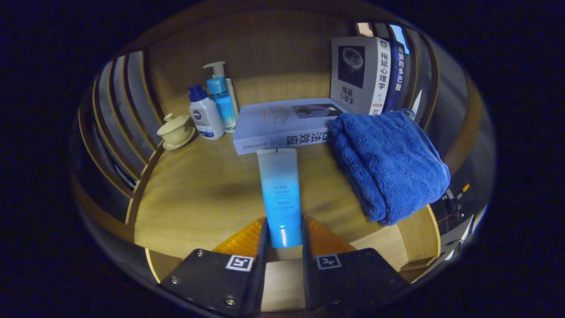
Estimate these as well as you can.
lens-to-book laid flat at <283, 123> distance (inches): 9.7
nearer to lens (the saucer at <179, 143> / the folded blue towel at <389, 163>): folded blue towel
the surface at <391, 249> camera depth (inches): 6.8
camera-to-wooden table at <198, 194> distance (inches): 7.1
